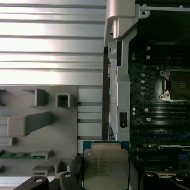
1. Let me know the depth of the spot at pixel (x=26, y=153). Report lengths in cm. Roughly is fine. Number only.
36
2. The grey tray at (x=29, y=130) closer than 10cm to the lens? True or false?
false
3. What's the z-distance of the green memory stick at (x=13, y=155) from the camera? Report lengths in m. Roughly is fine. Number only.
0.35
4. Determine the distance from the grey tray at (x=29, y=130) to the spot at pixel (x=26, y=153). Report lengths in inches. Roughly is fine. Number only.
6
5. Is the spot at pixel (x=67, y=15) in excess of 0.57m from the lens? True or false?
false
